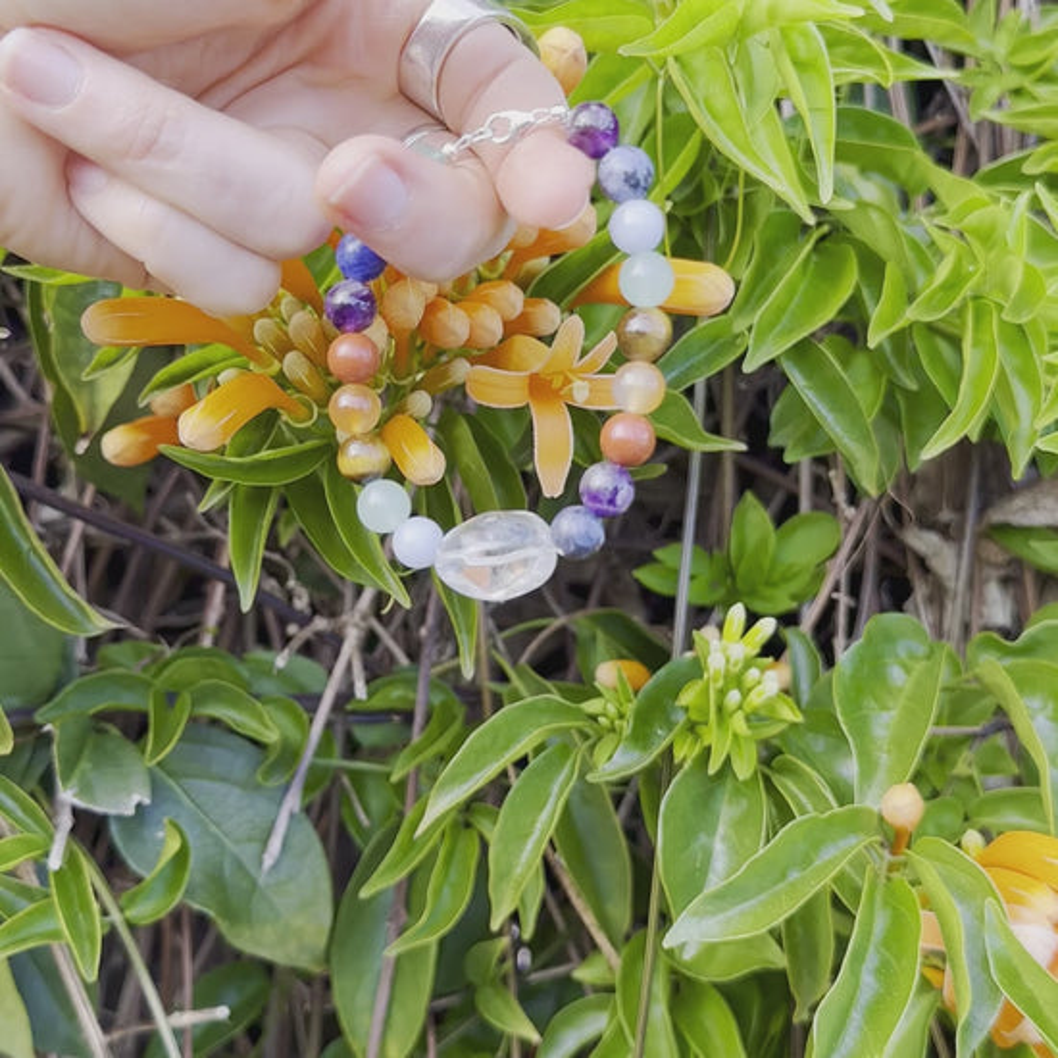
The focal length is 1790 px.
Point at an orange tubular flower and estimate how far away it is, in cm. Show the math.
Location: (162, 326)
Opposite edges: (83, 314), (274, 360)
Span in the image = √((274 − 83)² + (360 − 314)²) = 196 px
Actual span ≈ 2.9 cm
Distance from the camera = focal length × actual span / span in the image = 1790 × 2.9 / 196 = 26.5 cm
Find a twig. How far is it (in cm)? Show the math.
Location: (318, 726)
Opposite edges: (264, 872), (370, 589)
Span in the image = √((370 − 264)² + (872 − 589)²) = 302 px
Actual span ≈ 5.8 cm
Distance from the camera = focal length × actual span / span in the image = 1790 × 5.8 / 302 = 34.4 cm
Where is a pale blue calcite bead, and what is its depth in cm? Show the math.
Location: (497, 554)
Opposite edges: (433, 566), (554, 547)
Span in the image = √((554 − 433)² + (566 − 547)²) = 122 px
Actual span ≈ 1.8 cm
Distance from the camera = focal length × actual span / span in the image = 1790 × 1.8 / 122 = 26.4 cm
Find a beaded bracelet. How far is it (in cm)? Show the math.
Location: (633, 383)
Opposite edges: (445, 583), (614, 114)
Span in the image = √((614 − 445)² + (583 − 114)²) = 499 px
Actual span ≈ 7.4 cm
Distance from the camera = focal length × actual span / span in the image = 1790 × 7.4 / 499 = 26.5 cm
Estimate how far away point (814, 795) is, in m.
0.301
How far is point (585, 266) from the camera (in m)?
0.299
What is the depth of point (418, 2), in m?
0.262
